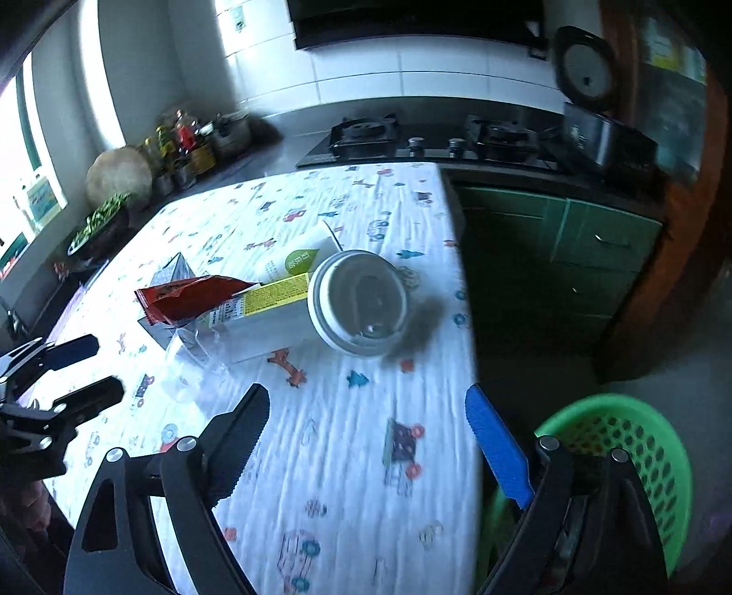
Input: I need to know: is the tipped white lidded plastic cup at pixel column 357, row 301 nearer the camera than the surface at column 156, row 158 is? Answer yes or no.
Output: Yes.
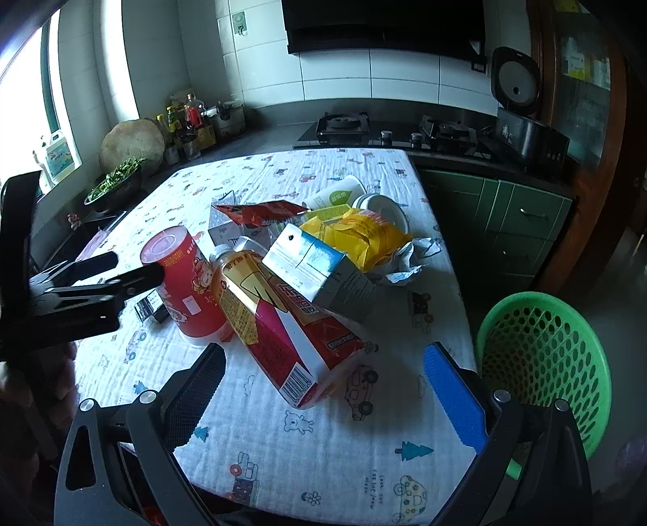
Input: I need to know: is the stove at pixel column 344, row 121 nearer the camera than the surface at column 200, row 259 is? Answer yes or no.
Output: No.
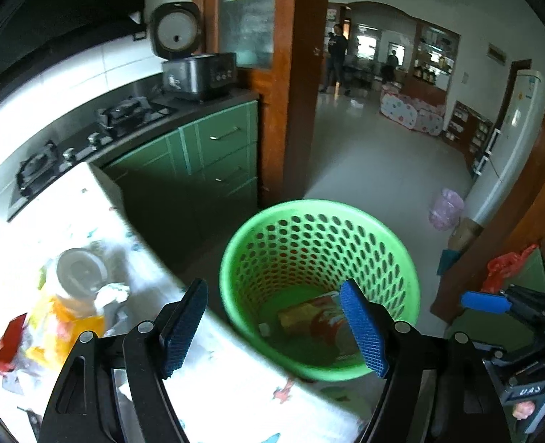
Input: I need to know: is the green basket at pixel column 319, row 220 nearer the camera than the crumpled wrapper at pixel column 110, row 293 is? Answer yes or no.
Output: No.
